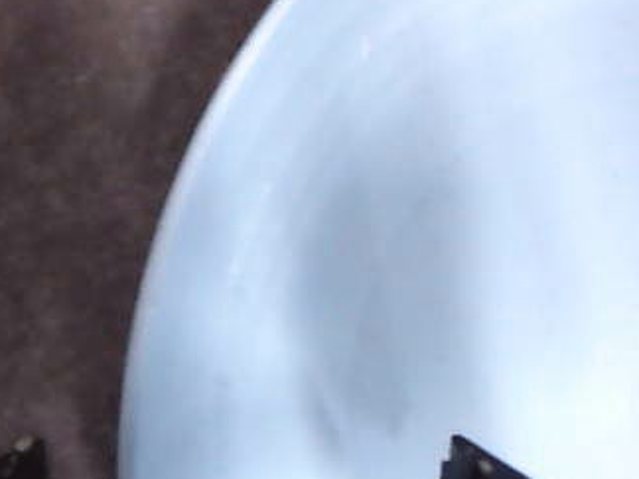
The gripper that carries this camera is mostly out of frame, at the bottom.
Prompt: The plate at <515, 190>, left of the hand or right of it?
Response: right

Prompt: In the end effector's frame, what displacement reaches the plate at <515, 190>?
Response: Right by 4.5 centimeters, then up by 3.5 centimeters, then forward by 2.9 centimeters

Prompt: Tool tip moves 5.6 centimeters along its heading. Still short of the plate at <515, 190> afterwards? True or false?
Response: False

